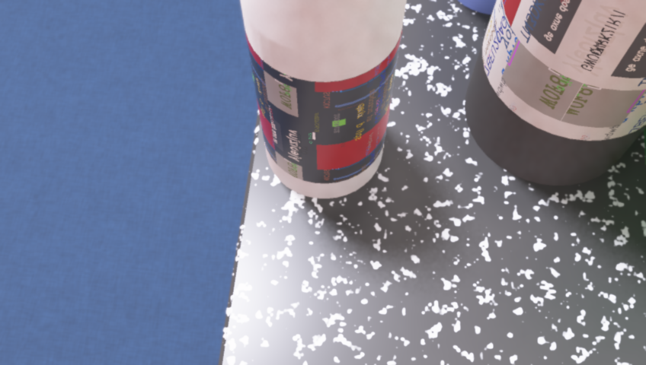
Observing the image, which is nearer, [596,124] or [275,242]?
[596,124]

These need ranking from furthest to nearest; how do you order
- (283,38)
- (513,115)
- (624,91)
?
(513,115), (624,91), (283,38)

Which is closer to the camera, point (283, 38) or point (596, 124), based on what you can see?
point (283, 38)

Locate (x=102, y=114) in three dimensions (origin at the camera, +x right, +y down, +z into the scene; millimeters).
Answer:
(-424, -131, 1276)

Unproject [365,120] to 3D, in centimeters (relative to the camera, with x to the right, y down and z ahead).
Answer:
(1.5, -2.2, 24.0)

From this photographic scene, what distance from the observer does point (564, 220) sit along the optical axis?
11.19 inches

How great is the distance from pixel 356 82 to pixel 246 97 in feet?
3.598

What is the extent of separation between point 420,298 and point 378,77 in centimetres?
9.8

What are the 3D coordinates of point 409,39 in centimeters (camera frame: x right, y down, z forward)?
(4.3, -7.1, 32.7)

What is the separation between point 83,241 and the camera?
3.808 ft

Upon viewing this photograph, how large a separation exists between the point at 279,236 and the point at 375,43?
4.28 inches

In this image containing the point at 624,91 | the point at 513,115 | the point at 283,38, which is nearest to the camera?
the point at 283,38

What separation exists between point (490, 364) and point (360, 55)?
5.27 inches

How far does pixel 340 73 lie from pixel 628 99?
0.103m

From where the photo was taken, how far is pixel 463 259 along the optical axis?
27.7cm

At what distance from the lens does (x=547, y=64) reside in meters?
0.229

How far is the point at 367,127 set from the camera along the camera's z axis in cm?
24.6

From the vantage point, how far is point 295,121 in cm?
23.5

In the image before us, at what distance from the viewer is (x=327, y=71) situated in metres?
0.205

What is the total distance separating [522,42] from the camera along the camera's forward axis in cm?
23.4

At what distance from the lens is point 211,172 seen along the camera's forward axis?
121.9cm

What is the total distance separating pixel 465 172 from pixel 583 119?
0.064 m
